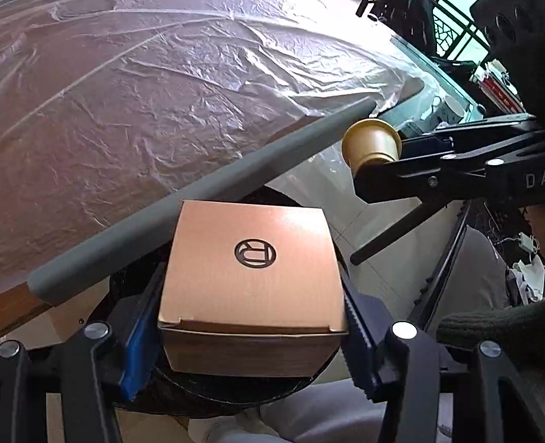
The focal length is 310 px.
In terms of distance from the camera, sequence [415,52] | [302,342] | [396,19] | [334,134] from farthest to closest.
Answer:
[396,19] → [415,52] → [334,134] → [302,342]

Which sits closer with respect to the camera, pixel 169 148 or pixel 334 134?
pixel 169 148

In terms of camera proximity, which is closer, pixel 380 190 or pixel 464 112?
pixel 380 190

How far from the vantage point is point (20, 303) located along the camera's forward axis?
124mm

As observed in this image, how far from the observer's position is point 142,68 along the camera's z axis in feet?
0.717

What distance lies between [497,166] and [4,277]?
0.241 m

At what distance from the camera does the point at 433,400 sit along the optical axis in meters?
0.054

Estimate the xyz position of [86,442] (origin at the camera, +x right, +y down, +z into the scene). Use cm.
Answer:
(-3.4, 4.4, 4.1)

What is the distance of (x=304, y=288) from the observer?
0.097m

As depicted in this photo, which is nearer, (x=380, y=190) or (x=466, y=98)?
(x=380, y=190)

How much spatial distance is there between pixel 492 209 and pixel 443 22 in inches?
54.00

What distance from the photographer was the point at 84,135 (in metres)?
0.177

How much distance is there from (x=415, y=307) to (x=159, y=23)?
110.8cm

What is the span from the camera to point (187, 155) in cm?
19.6

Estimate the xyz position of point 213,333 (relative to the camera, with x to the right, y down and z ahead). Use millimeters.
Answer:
(-16, 32, 84)

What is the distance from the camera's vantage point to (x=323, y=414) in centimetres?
36.3

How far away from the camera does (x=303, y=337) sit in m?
0.087

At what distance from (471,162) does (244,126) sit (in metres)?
0.158

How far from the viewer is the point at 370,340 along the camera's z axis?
0.258ft

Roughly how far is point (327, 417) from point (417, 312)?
74.1 centimetres

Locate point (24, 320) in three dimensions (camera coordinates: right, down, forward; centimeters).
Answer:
(-13.6, 5.9, 12.8)

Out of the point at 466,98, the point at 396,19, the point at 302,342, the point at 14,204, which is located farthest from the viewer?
the point at 396,19

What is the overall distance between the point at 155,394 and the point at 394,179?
0.805 ft
